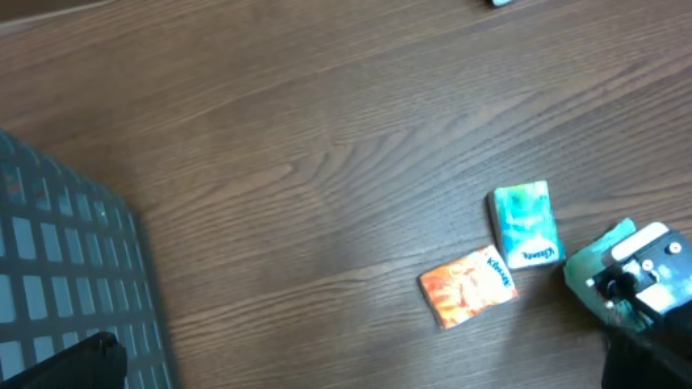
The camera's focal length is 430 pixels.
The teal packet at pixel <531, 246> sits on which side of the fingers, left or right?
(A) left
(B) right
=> B
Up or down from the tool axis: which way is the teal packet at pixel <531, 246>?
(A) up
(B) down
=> B
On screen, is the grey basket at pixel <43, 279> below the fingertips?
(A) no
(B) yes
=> A
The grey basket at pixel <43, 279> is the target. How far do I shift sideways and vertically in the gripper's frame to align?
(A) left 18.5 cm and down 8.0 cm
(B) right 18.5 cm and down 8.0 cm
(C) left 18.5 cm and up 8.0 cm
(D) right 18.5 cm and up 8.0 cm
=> A
